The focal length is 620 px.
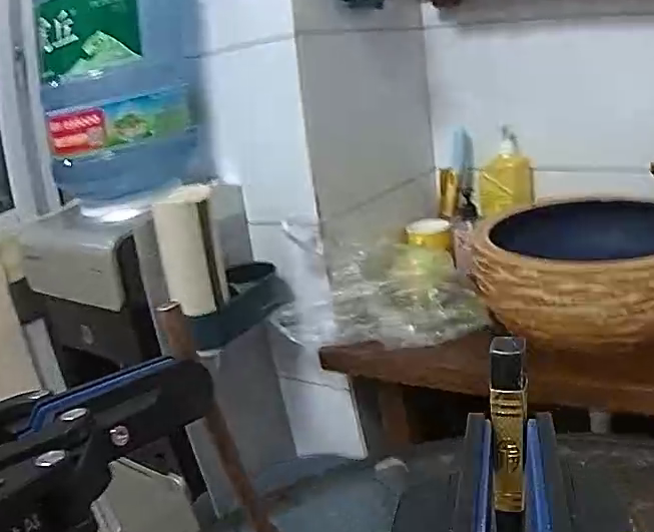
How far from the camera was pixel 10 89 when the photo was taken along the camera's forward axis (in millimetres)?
1023

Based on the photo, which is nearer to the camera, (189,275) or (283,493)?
(283,493)

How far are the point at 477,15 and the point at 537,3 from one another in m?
0.12

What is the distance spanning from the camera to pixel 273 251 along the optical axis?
41.31 inches

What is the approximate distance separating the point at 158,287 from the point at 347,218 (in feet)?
1.09

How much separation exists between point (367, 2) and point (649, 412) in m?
0.77

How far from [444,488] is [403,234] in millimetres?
1067

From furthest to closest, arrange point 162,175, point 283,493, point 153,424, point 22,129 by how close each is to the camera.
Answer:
point 22,129, point 162,175, point 283,493, point 153,424

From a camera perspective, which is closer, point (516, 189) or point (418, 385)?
point (418, 385)

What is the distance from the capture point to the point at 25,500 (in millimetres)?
97

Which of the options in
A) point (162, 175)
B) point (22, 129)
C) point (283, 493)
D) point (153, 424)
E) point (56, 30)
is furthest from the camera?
point (22, 129)

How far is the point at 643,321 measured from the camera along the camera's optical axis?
2.371ft

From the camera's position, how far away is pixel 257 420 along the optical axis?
1.12 m

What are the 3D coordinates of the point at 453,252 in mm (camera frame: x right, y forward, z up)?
(221, 1067, 23)

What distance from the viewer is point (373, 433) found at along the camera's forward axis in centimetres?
110.5

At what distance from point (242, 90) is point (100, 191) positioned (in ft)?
0.92

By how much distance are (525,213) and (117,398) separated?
3.083 ft

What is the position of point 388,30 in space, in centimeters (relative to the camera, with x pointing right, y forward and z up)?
(9.6, 107.9, 43.3)

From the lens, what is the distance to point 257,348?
1116 mm

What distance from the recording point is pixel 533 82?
3.552 feet

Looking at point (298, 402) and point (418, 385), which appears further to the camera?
point (298, 402)

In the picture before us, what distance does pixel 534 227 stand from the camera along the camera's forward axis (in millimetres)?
993

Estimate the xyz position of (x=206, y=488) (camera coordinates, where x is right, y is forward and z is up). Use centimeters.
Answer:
(-22.5, 101.1, -37.5)
